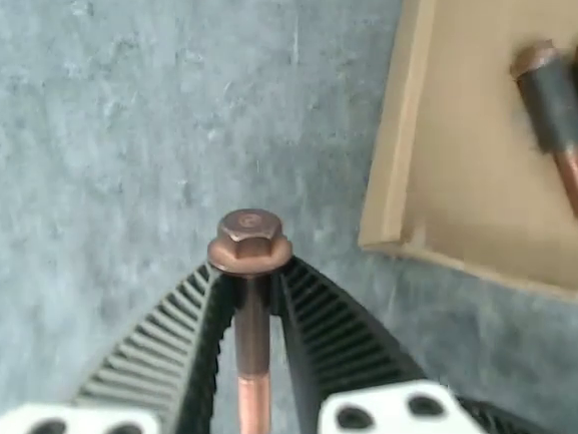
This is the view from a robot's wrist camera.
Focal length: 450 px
Query: The bolt at (x=252, y=370) closer than pixel (x=353, y=383)? Yes or no?
Result: no
Query: Tell me the distance from the viewpoint to pixel (x=252, y=189). Answer in cm.
Result: 18.5
Query: Okay, pixel (x=455, y=17) versus pixel (x=372, y=326): which one's closer to the camera?
Result: pixel (x=372, y=326)
